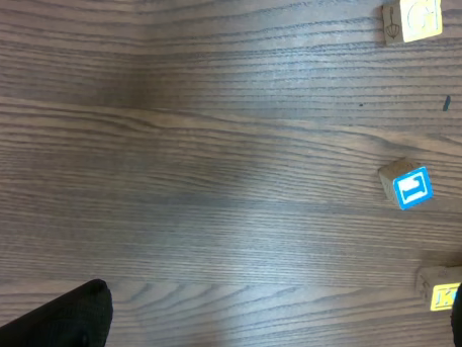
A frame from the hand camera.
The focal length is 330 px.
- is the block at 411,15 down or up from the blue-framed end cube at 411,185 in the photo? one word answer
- up
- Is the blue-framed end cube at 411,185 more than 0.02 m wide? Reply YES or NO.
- YES
